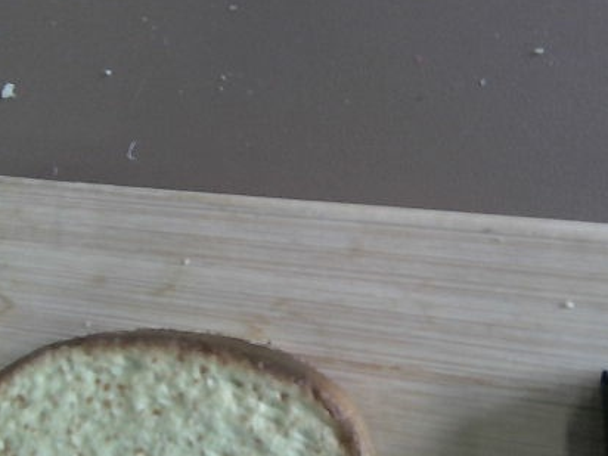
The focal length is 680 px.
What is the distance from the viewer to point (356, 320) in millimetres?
166

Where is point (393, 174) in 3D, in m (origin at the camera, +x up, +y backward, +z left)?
(0.014, -0.182, -0.024)

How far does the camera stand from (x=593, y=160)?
0.559 ft

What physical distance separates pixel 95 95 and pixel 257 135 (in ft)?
0.170

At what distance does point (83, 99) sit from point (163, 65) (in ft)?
0.088

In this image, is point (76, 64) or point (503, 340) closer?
point (503, 340)

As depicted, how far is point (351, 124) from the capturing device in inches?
7.31

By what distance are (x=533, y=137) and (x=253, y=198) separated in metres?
0.073

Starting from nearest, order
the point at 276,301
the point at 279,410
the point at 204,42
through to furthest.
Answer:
1. the point at 279,410
2. the point at 276,301
3. the point at 204,42

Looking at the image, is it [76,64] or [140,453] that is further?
[76,64]

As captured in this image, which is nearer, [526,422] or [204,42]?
[526,422]

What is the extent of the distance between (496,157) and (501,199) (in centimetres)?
1.1

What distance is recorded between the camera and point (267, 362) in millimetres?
154

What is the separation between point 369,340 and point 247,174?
0.059 meters

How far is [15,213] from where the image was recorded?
190 millimetres

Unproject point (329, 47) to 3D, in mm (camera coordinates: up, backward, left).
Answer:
(49, -188, -7)

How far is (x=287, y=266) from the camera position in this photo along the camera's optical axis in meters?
0.171

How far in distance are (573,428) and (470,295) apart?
0.125ft

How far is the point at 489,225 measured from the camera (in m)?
0.160

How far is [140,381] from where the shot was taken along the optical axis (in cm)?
15.8

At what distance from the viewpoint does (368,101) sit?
18.5 centimetres

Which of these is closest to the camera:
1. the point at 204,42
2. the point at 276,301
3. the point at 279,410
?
the point at 279,410

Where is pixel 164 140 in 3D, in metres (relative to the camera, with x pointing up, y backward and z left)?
(0.025, -0.199, 0.040)
